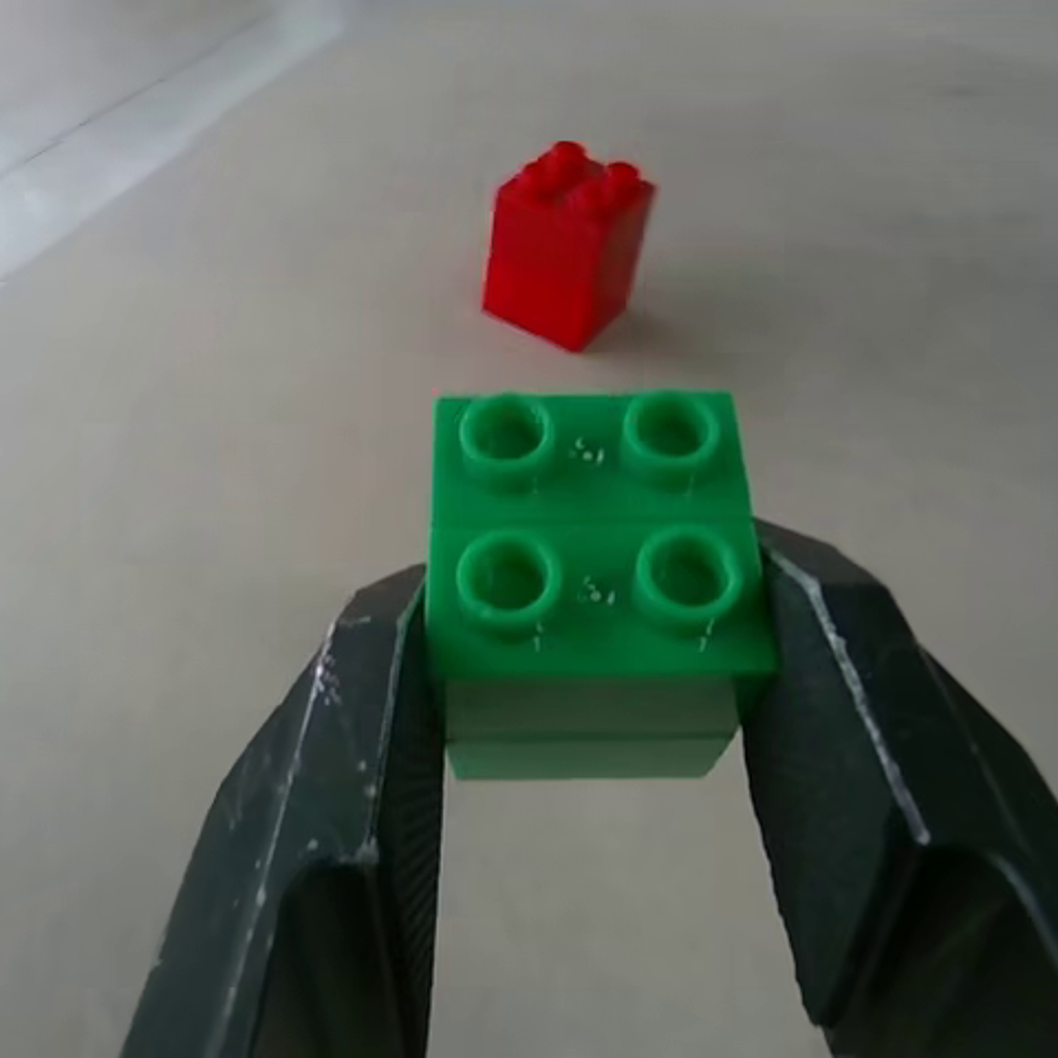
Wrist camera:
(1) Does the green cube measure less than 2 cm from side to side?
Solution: No.
